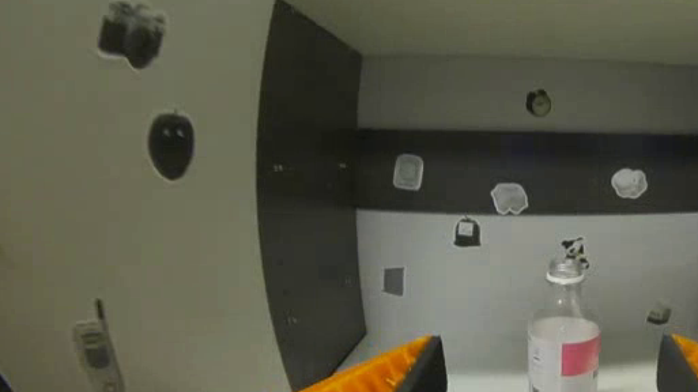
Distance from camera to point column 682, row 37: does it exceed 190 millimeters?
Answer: Yes
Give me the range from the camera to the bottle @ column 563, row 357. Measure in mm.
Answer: Roughly 284 millimeters
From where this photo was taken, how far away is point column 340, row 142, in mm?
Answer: Roughly 523 millimeters
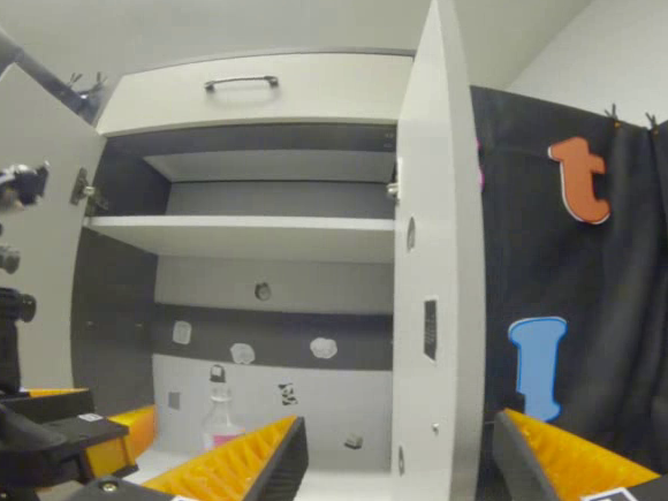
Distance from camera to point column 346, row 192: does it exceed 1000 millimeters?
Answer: No
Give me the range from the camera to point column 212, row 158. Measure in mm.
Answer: Roughly 586 millimeters
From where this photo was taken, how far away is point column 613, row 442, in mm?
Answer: Roughly 587 millimeters
